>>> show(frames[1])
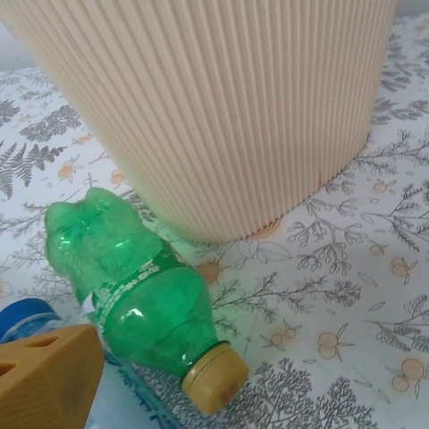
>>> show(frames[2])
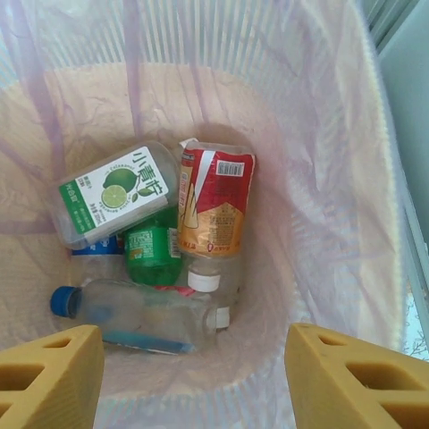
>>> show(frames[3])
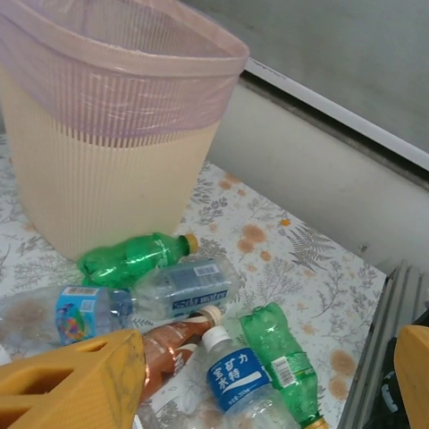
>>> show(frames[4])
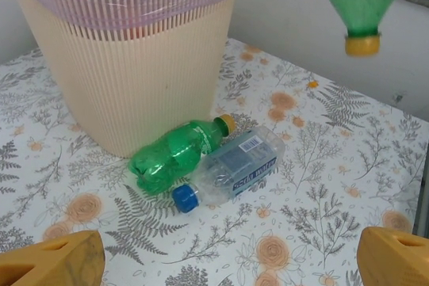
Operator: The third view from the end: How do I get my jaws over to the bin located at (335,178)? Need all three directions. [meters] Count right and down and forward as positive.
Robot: (0.063, -0.017, 0.078)
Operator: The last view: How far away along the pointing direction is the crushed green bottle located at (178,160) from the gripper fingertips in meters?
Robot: 0.268
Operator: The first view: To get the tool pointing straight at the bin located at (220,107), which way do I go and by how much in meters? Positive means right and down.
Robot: (-0.022, -0.043)
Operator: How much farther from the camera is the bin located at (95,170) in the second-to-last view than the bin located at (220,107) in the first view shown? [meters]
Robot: 0.198
